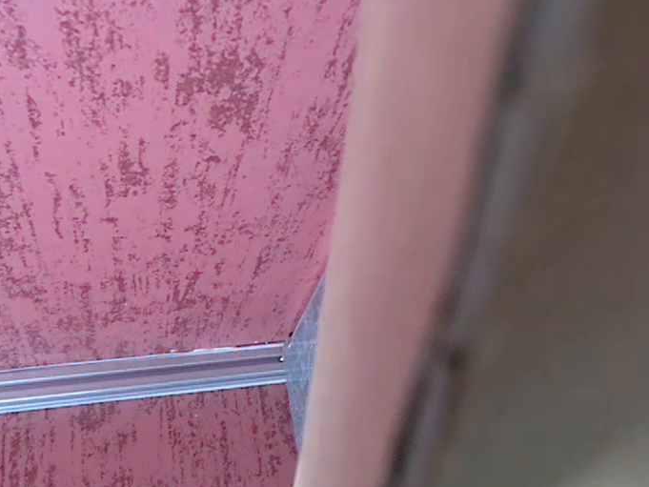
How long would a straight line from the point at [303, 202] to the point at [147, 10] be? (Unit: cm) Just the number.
22.3

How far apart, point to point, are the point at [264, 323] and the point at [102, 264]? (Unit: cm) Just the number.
23.4

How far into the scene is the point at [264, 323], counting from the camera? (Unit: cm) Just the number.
72.2

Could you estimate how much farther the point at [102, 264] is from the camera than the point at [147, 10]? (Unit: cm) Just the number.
20.5

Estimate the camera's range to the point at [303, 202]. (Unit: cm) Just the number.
52.1

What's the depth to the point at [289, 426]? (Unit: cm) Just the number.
76.3

